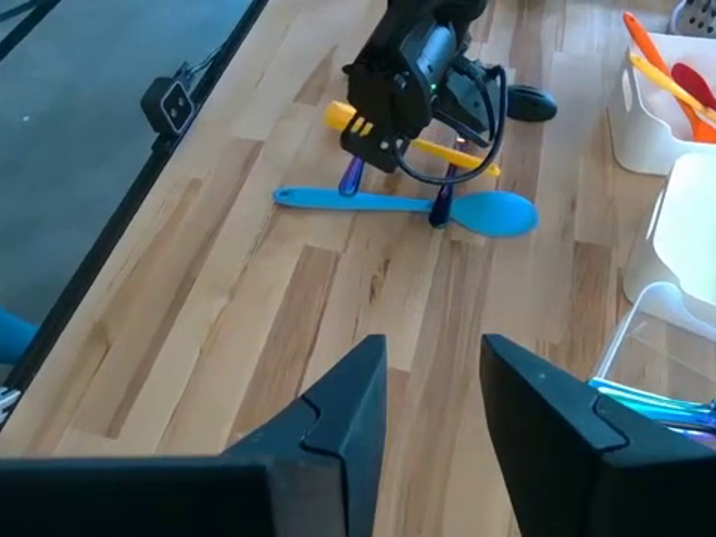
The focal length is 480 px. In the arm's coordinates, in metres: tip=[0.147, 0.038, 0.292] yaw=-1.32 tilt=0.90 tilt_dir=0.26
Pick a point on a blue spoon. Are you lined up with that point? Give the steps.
Blue spoon: at (495, 214)
Spot straight below the gripper: (412, 495)
Error right in the picture ≈ 0.091 m
Error up in the picture ≈ 0.266 m
Picture right, in the arm's axes = (cos(yaw), sin(yaw)) = (cos(-1.32), sin(-1.32)) = (0.248, -0.969)
Picture up, in the arm's axes = (-sin(yaw), cos(yaw)) = (0.969, 0.248)
Move = error right × picture right + error up × picture up = 0.091 × (0.248, -0.969) + 0.266 × (0.969, 0.248) = (0.280, -0.022) m
Goal = tip + move = (0.147, 0.038) + (0.280, -0.022) = (0.427, 0.016) m
Length of the move = √(0.280² + (-0.022)²) = 0.281 m
Lined up (within 0.02 m)? 0.281 ≥ 0.02, so no
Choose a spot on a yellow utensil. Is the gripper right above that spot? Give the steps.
Yellow utensil: at (460, 157)
Spot straight below the gripper: (412, 495)
Error right in the picture ≈ 0.057 m
Error up in the picture ≈ 0.333 m
Picture right, in the arm's axes = (cos(yaw), sin(yaw)) = (cos(-1.32), sin(-1.32)) = (0.248, -0.969)
Picture up, in the arm's axes = (-sin(yaw), cos(yaw)) = (0.969, 0.248)
Move = error right × picture right + error up × picture up = 0.057 × (0.248, -0.969) + 0.333 × (0.969, 0.248) = (0.337, 0.027) m
Goal = tip + move = (0.147, 0.038) + (0.337, 0.027) = (0.484, 0.065) m
Length of the move = √(0.337² + 0.027²) = 0.338 m
Lined up (within 0.02 m)? 0.338 ≥ 0.02, so no
